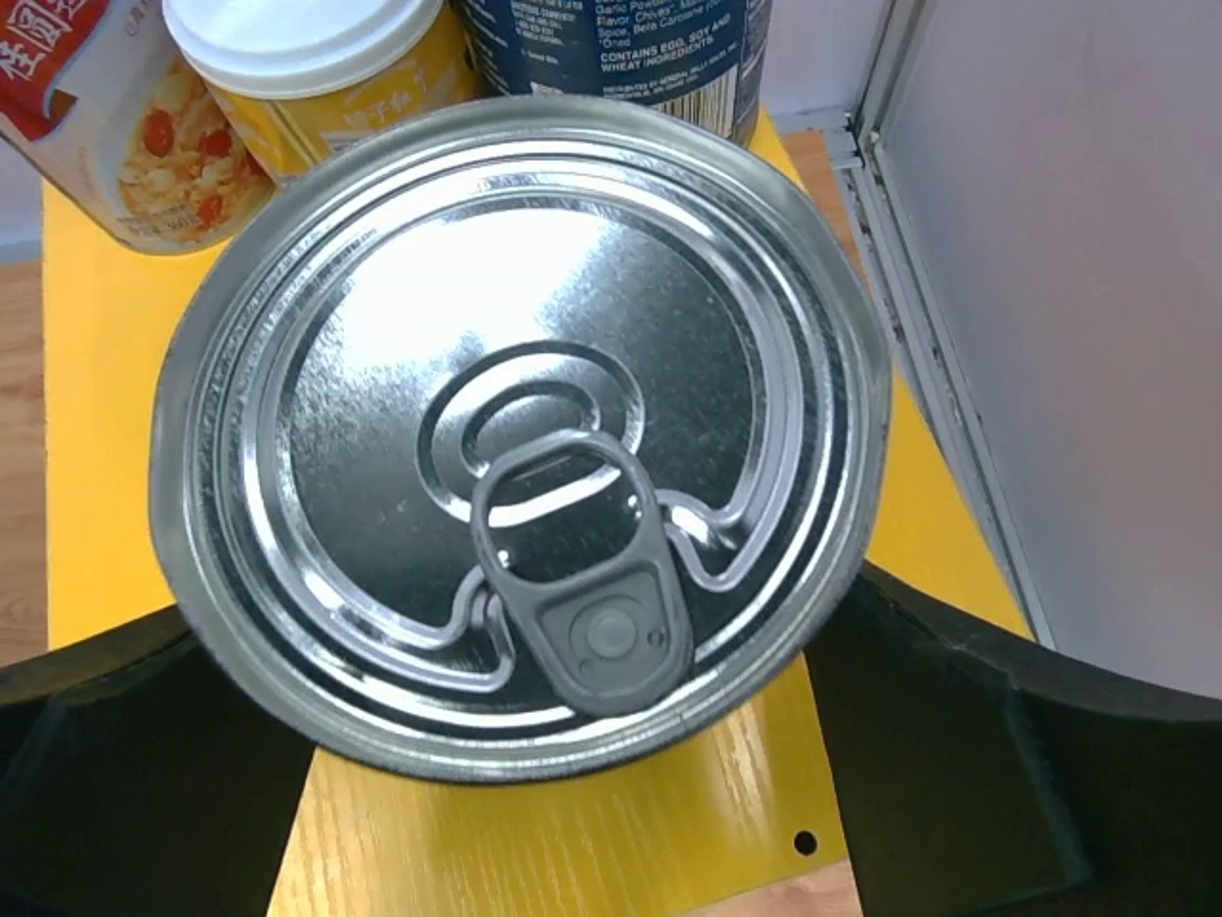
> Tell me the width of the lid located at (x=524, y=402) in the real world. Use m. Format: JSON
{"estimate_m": 0.079}
